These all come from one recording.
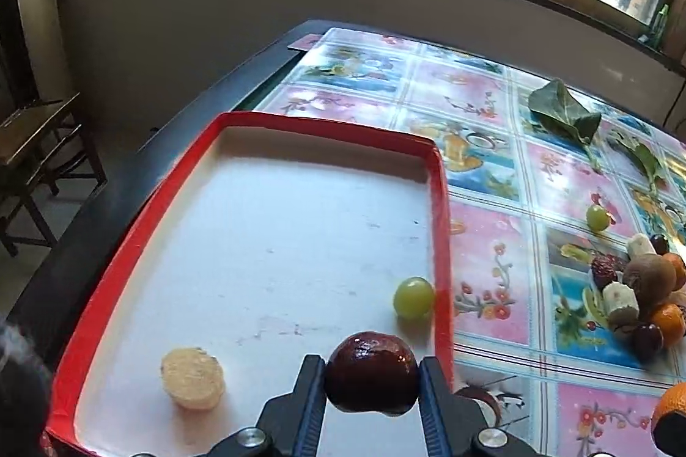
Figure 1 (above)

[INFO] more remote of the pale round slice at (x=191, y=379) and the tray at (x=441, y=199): The tray.
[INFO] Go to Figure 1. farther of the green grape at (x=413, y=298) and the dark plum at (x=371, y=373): The green grape.
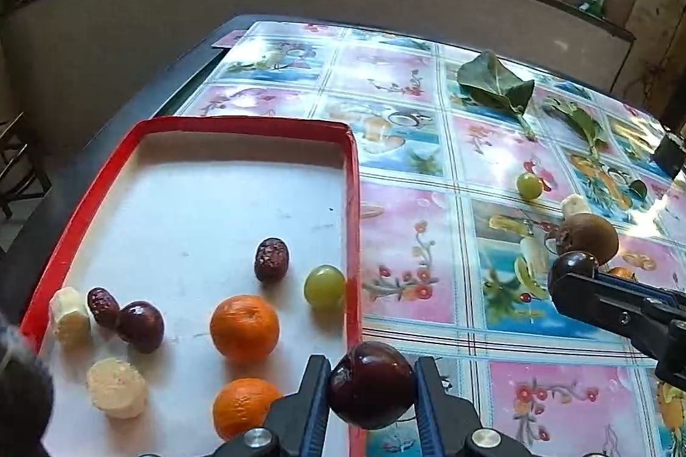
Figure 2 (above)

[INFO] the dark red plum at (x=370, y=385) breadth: 2.7 cm.
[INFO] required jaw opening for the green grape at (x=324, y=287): 2.4 cm.
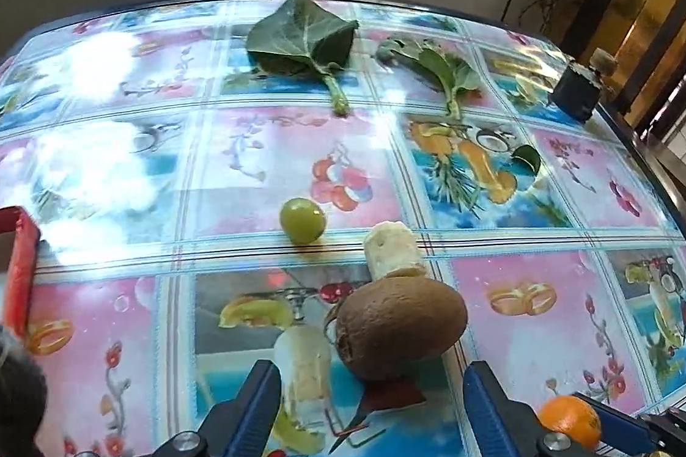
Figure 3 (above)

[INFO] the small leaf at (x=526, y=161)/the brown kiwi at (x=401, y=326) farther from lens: The small leaf.
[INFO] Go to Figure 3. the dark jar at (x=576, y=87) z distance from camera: 35.6 cm.
